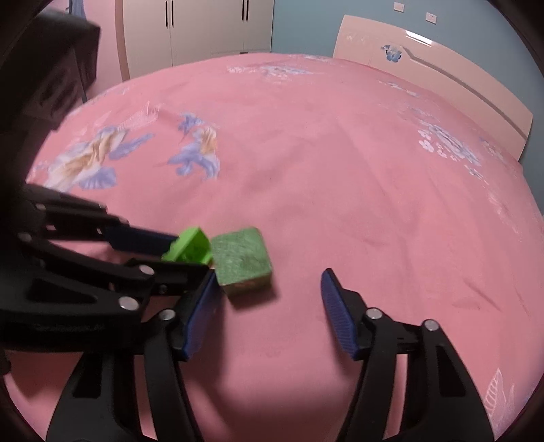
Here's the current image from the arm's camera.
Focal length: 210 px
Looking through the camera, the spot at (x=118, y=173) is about 7.2 inches away.
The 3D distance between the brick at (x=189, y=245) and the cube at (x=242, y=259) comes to 1.4 inches.
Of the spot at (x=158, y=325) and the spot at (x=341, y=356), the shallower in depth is the spot at (x=158, y=325).
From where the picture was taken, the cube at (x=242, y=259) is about 4.3 inches away.
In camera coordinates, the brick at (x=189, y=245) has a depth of 4.6 inches.
